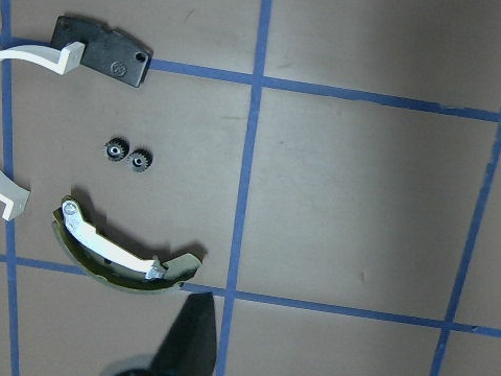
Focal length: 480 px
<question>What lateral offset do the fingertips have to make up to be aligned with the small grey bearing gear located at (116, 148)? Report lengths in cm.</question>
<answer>Approximately 21.9 centimetres left.</answer>
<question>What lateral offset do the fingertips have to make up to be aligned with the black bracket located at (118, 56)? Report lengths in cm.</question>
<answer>Approximately 20.5 centimetres left.</answer>
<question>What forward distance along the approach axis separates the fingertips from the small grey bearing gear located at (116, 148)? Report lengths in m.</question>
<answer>0.319 metres forward.</answer>
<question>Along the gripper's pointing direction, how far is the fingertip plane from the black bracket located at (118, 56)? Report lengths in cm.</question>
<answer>30.3 centimetres along the approach axis.</answer>
